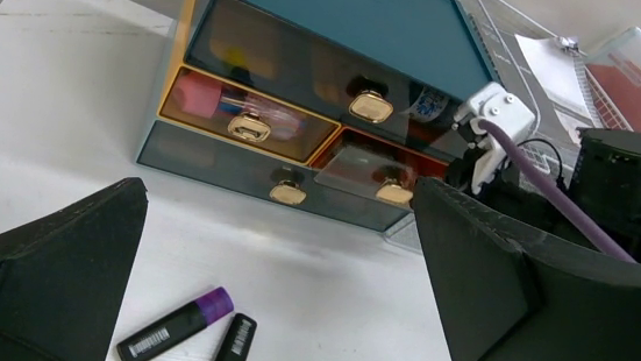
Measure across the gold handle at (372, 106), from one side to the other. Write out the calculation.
Physical span ~ 2.6 cm
Edge pixels: (361, 118), (381, 97)
Apparent span = sqrt((381 - 361)**2 + (118 - 97)**2) = 29 px
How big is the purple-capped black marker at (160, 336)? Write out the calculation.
Physical span ~ 10.5 cm
Edge pixels: (121, 358), (230, 297)
Apparent span = sqrt((230 - 121)**2 + (358 - 297)**2) = 125 px
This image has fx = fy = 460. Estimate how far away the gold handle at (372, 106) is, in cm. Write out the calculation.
Depth = focal length * physical span / apparent span = 460 * 2.6 / 29 = 41.2 cm
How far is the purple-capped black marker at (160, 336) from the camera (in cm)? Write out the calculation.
Depth = focal length * physical span / apparent span = 460 * 10.5 / 125 = 38.6 cm
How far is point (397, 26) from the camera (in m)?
0.455
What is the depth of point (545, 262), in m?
0.076
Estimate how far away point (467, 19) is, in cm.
57.7
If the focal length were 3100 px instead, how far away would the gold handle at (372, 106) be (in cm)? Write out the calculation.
Depth = focal length * physical span / apparent span = 3100 * 2.6 / 29 = 277.9 cm
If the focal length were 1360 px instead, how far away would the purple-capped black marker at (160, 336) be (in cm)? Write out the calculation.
Depth = focal length * physical span / apparent span = 1360 * 10.5 / 125 = 114.2 cm
